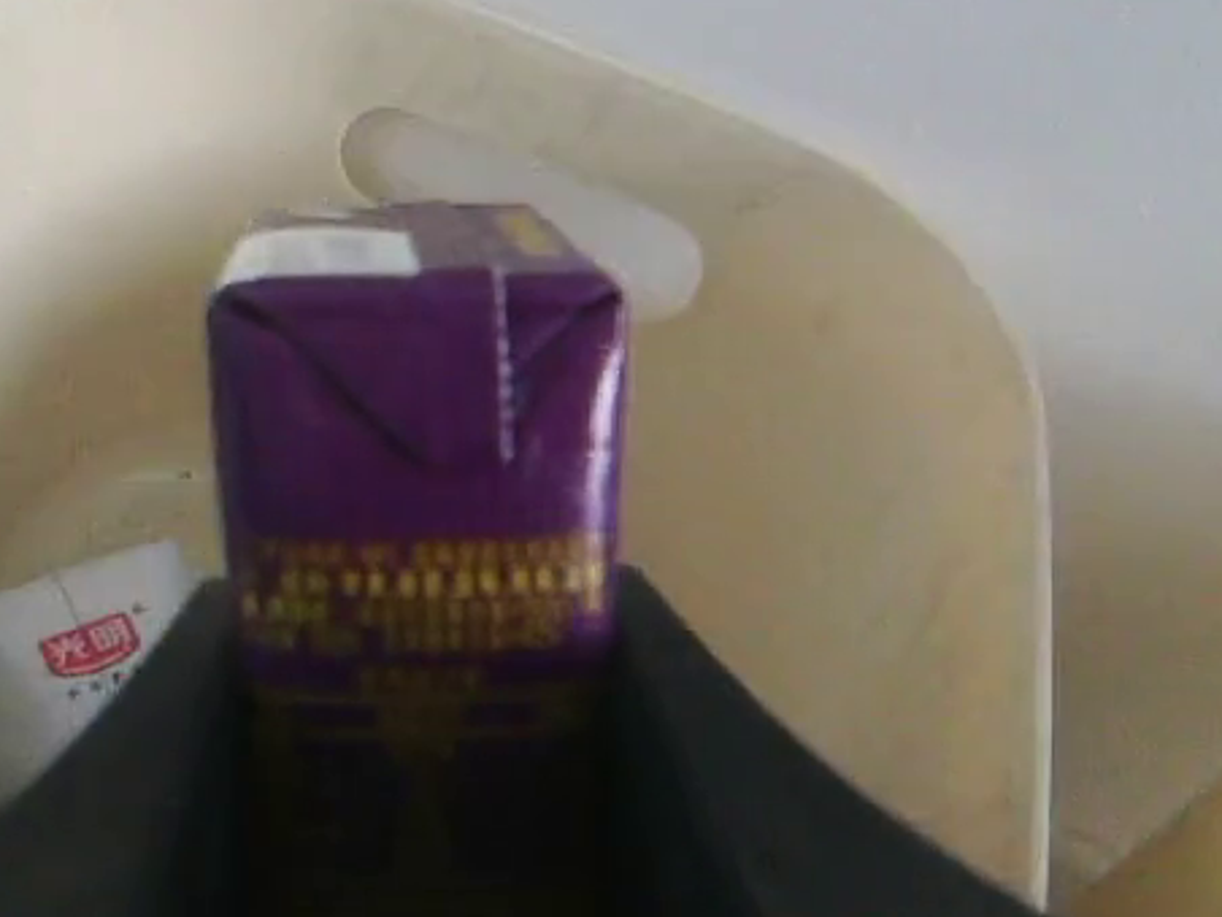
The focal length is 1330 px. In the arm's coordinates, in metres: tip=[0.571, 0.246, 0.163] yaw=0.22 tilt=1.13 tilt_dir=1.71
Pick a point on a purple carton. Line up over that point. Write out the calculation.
Purple carton: at (417, 507)
Spot straight below the gripper: (411, 668)
Error right in the image ≈ -0.007 m
Error up in the image ≈ -0.011 m, after correcting for the viewing angle (in raw pixels, the point is above the landing spot)
Image right, in the arm's axes = (cos(yaw), sin(yaw)) = (cos(0.22), sin(0.22)) = (0.976, 0.218)
Image up, in the arm's axes = (-sin(yaw), cos(yaw)) = (-0.218, 0.976)
Move = error right × image right + error up × image up = -0.007 × (0.976, 0.218) + (-0.011) × (-0.218, 0.976) = (-0.004, -0.012) m
Goal = tip + move = (0.571, 0.246) + (-0.004, -0.012) = (0.567, 0.234) m
Length of the move = √((-0.004)² + (-0.012)²) = 0.013 m
Lined up to begin with (within 0.02 m)? 0.013 < 0.02, so yes
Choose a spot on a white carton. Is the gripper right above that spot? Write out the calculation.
White carton: at (58, 664)
Spot straight below the gripper: (411, 668)
Error right in the image ≈ -0.041 m
Error up in the image ≈ 0.060 m
Image right, in the arm's axes = (cos(yaw), sin(yaw)) = (cos(0.22), sin(0.22)) = (0.976, 0.218)
Image up, in the arm's axes = (-sin(yaw), cos(yaw)) = (-0.218, 0.976)
Move = error right × image right + error up × image up = -0.041 × (0.976, 0.218) + 0.060 × (-0.218, 0.976) = (-0.053, 0.050) m
Goal = tip + move = (0.571, 0.246) + (-0.053, 0.050) = (0.518, 0.296) m
Length of the move = √((-0.053)² + 0.050²) = 0.073 m
Lined up (within 0.02 m)? 0.073 ≥ 0.02, so no
